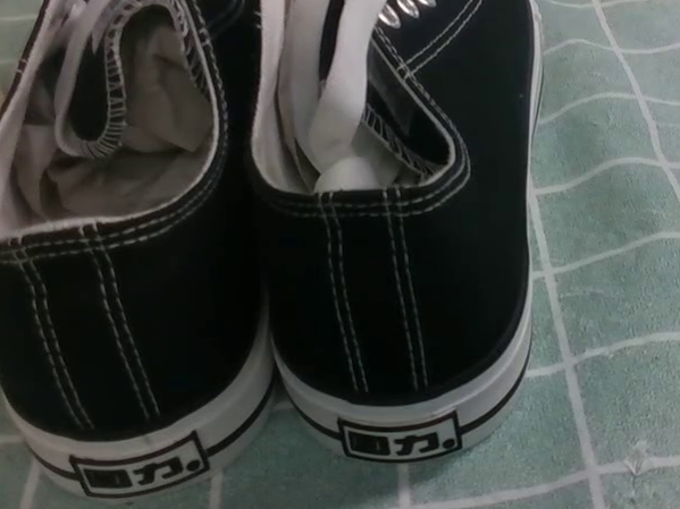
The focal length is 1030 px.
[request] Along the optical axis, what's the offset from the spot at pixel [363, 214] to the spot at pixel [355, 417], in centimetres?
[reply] 3.4 centimetres
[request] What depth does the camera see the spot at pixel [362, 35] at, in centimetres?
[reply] 23.2 centimetres
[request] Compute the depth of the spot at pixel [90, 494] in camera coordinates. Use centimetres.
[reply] 10.5 centimetres
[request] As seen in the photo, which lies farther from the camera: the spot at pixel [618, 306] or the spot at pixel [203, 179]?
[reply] the spot at pixel [618, 306]
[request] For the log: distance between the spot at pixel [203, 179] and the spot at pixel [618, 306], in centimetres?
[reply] 13.1 centimetres
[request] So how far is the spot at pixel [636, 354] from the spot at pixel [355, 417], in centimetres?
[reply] 8.5 centimetres
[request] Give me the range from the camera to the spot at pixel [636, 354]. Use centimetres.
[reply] 28.0 centimetres
